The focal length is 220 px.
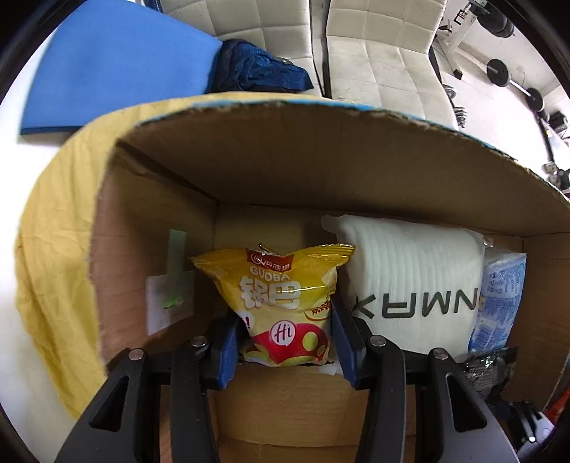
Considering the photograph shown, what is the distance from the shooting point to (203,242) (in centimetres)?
13.9

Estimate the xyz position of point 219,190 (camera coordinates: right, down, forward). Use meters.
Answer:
(-0.038, -0.029, 0.118)

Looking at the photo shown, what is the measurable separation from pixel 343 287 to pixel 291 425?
0.155 metres

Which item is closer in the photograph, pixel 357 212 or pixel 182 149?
pixel 182 149

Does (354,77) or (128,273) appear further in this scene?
(354,77)

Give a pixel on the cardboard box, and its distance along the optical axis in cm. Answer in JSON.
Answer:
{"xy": [285, 171], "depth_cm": 8.8}

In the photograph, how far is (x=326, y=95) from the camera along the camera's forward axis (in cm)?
48.2

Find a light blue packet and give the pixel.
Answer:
[502, 295]

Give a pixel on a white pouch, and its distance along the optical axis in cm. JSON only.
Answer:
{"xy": [413, 285], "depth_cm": 9.4}

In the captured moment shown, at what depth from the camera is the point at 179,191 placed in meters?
0.102

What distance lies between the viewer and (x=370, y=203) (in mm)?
121

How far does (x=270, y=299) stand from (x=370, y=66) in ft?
2.396

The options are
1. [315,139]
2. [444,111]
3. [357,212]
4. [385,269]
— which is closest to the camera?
[315,139]

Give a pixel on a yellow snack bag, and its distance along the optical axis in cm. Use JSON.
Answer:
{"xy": [285, 303], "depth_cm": 9.5}

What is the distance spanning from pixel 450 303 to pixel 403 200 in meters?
0.063

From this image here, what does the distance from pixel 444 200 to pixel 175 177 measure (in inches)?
5.50

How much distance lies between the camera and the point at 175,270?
0.355 feet

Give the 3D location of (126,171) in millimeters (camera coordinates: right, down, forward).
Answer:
(-60, -26, 63)

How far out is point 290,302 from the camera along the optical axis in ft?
0.312

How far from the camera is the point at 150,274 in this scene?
8.7 cm

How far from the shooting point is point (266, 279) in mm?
98
